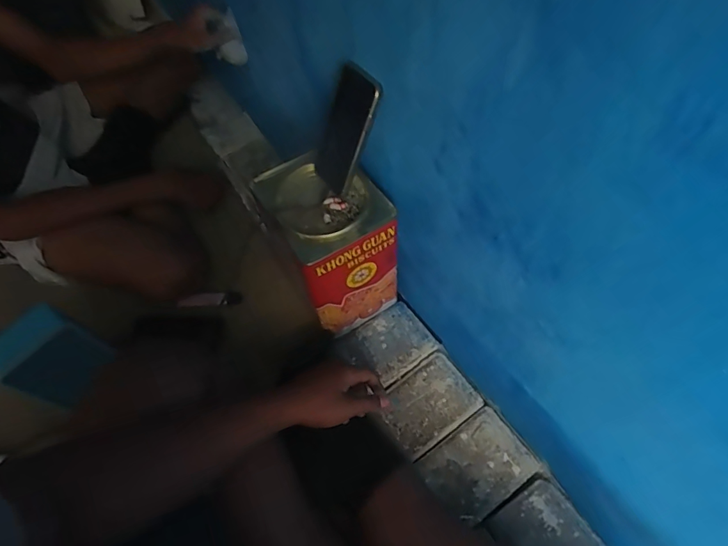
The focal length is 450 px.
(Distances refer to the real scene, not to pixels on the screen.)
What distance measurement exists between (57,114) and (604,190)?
112.2cm

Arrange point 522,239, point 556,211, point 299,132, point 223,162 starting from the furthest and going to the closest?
point 299,132, point 223,162, point 522,239, point 556,211

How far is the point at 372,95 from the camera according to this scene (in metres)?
0.470

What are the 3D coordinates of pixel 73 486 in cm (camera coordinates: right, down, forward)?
(-25.9, 19.1, 39.8)

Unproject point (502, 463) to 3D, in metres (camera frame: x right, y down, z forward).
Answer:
(0.191, 0.263, 0.616)

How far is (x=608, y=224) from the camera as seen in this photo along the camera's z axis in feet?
1.015

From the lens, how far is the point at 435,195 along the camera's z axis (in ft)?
1.633

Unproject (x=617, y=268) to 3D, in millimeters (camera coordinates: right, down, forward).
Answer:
(182, -3, 322)

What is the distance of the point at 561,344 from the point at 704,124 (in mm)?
256

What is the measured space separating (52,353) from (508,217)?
2.011 ft

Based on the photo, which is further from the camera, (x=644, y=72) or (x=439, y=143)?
(x=439, y=143)

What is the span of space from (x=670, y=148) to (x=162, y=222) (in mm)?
769

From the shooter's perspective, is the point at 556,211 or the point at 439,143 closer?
the point at 556,211

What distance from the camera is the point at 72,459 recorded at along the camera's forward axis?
40.5cm

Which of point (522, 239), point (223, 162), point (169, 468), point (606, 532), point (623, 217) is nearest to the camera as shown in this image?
point (623, 217)

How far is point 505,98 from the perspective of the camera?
1.075 feet

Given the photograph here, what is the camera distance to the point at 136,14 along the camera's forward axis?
123.2cm

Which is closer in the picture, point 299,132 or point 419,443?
point 419,443

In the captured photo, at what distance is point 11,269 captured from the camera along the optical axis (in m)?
0.853

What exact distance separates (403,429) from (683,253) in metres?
0.474

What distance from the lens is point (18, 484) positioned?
37.1 cm

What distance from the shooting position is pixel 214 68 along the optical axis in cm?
89.8

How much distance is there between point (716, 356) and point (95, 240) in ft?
2.808
